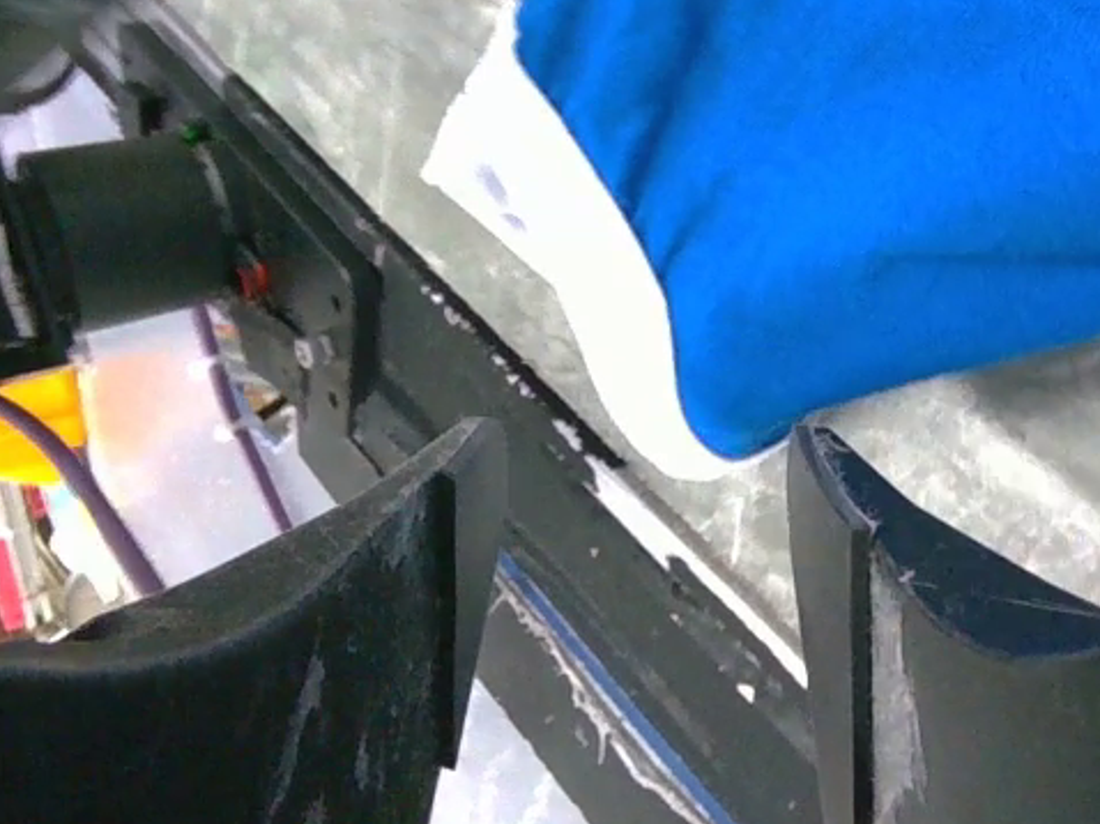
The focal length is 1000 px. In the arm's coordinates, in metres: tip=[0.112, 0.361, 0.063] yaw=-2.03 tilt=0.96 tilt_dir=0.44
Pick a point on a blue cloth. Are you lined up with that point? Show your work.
Blue cloth: pixel (1029, 49)
Where the gripper would land if it went straight down: (721, 417)
Offset right in the image ≈ 0.041 m
Offset up in the image ≈ 0.058 m
Image right, in the arm's axes = (cos(yaw), sin(yaw)) = (cos(-2.03), sin(-2.03)) = (-0.443, -0.896)
Image up, in the arm's axes = (-sin(yaw), cos(yaw)) = (0.896, -0.443)
Move = offset right × image right + offset up × image up = 0.041 × (-0.443, -0.896) + 0.058 × (0.896, -0.443) = (0.034, -0.062) m
Goal = tip + move = (0.112, 0.361) + (0.034, -0.062) = (0.146, 0.299) m
Distance to move = √(0.034² + (-0.062)²) = 0.071 m
Lined up (within 0.02 m)? 0.071 ≥ 0.02, so no
